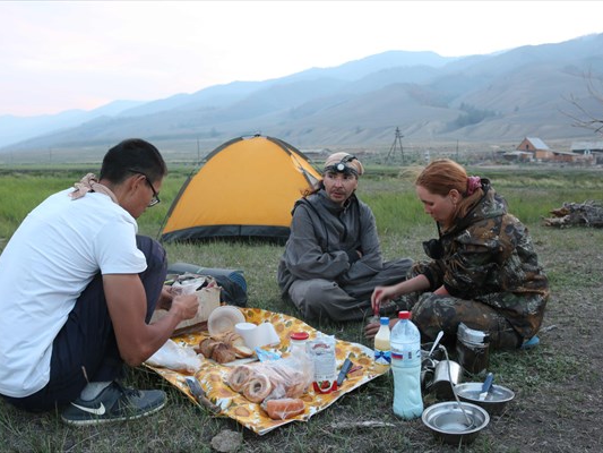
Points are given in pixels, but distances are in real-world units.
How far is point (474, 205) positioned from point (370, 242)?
1.42 meters

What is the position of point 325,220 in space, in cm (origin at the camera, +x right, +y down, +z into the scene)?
(19, -5, 463)

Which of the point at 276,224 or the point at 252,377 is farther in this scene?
the point at 276,224

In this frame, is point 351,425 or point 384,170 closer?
point 351,425

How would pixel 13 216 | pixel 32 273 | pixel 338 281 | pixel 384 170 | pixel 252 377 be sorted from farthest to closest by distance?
1. pixel 384 170
2. pixel 13 216
3. pixel 338 281
4. pixel 252 377
5. pixel 32 273

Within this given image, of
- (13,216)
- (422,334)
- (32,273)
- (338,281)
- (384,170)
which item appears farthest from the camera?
(384,170)

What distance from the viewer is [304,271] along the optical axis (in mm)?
4500

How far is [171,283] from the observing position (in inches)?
169

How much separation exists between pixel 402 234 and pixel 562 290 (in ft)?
10.7

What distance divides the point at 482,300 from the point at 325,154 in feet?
164

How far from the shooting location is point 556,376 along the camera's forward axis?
3.44m

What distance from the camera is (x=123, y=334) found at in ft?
8.45

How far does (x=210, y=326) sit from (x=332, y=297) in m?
0.90

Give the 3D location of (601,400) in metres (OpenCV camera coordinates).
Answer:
(1.63, 0.94, 3.15)

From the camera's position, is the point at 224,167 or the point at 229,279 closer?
the point at 229,279

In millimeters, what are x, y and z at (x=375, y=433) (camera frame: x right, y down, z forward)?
(347, 973, 2734)

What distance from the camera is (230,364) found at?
11.9 ft

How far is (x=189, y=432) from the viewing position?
2747 millimetres

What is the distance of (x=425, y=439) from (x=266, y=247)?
488 cm

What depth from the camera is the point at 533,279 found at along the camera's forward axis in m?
3.59

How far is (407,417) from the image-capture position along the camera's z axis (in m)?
2.87

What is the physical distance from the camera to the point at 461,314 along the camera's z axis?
11.7ft

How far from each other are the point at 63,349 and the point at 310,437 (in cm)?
120
